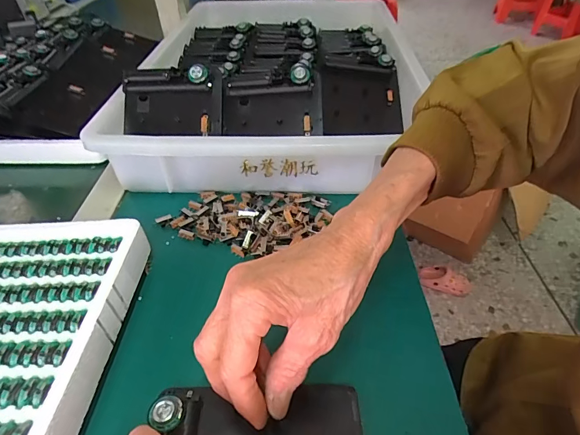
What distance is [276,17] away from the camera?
2.628ft

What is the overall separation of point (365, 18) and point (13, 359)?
0.77 metres

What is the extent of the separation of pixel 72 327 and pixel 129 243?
0.08m

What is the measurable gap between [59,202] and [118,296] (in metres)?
0.41

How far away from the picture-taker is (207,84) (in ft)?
1.37

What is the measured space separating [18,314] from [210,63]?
1.522 feet

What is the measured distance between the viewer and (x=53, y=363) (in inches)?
9.65

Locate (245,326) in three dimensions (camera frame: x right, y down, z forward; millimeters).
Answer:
(-23, 57, 198)

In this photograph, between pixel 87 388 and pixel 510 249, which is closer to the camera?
pixel 87 388

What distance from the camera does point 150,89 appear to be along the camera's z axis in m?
0.42

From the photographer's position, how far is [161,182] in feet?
1.33

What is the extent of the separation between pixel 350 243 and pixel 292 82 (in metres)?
0.27

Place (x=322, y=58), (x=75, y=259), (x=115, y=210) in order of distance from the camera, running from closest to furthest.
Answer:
(x=75, y=259) → (x=115, y=210) → (x=322, y=58)

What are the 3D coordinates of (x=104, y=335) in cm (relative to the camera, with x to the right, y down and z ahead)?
(-12.8, 8.2, 26.3)

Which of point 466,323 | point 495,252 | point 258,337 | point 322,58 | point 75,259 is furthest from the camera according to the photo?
point 495,252

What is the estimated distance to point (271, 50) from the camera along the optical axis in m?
0.61

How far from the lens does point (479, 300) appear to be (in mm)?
1218

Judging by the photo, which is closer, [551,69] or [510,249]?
[551,69]

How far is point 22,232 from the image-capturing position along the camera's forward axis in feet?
1.13

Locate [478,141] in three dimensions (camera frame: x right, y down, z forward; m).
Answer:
(0.130, -0.052, 0.263)

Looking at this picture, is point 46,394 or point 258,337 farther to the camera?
point 46,394

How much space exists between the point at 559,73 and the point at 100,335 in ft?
1.17

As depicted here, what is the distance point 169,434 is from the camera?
0.23 meters
